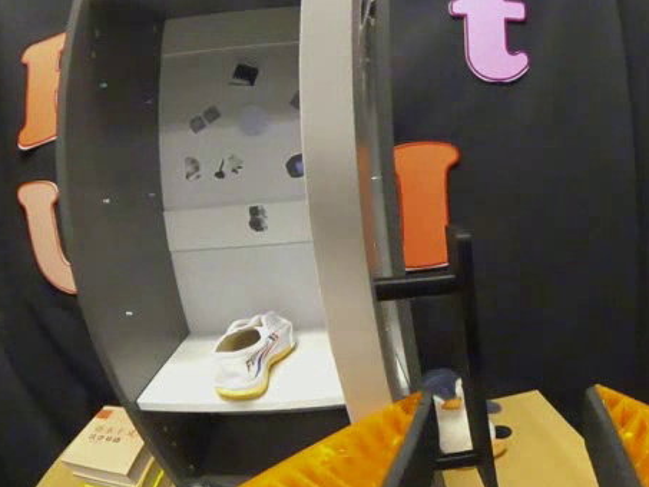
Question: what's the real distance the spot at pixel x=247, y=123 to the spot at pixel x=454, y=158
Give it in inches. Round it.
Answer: 23 in

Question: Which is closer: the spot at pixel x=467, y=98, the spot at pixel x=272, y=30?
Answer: The spot at pixel x=272, y=30

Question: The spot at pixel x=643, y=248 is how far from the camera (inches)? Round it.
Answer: 42 in

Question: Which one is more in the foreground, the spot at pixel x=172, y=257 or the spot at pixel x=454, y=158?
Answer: The spot at pixel x=172, y=257

